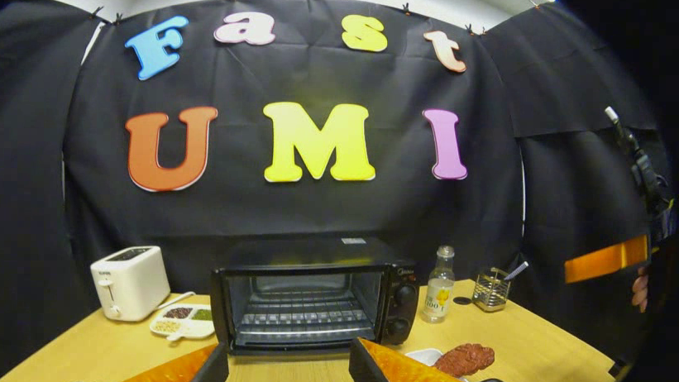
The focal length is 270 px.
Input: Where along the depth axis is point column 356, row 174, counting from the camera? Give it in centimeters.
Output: Roughly 83 centimeters.
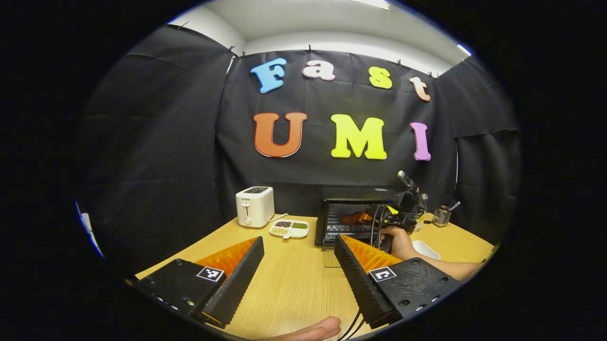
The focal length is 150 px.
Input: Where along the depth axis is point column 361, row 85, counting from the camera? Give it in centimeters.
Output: Roughly 80 centimeters.
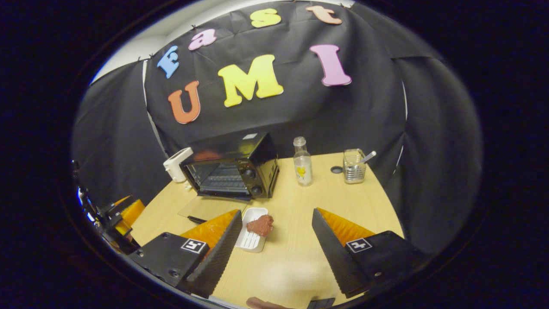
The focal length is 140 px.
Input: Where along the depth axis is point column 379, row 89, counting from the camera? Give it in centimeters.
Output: Roughly 48 centimeters.
